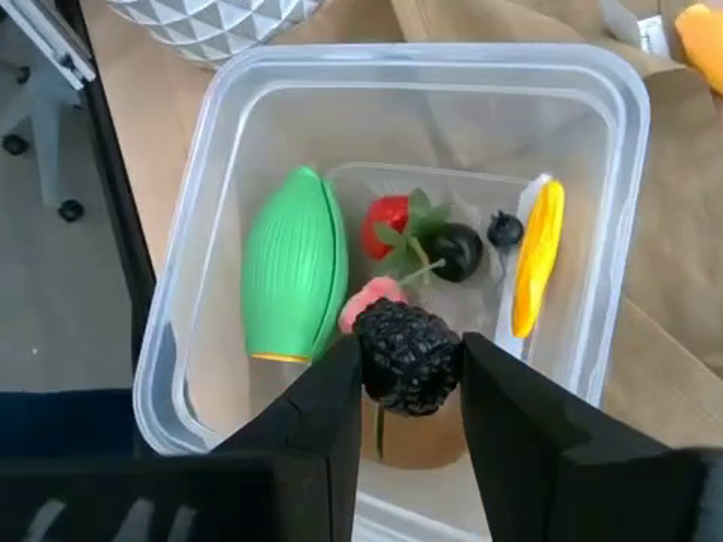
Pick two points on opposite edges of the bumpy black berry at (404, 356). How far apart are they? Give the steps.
Physical span ≈ 2.3 cm
Endpoints: (388, 410), (419, 309)
Span in pixels = sqrt((419 - 388)^2 + (410 - 309)^2) = 106 px
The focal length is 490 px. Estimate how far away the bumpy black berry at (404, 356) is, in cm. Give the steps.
Depth = focal length * physical span / span in pixels = 490 * 2.3 / 106 = 10.6 cm
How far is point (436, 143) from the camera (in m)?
0.223
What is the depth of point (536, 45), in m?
0.154
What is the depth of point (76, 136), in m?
1.497
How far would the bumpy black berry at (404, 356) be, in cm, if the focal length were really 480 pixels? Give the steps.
Depth = focal length * physical span / span in pixels = 480 * 2.3 / 106 = 10.4 cm
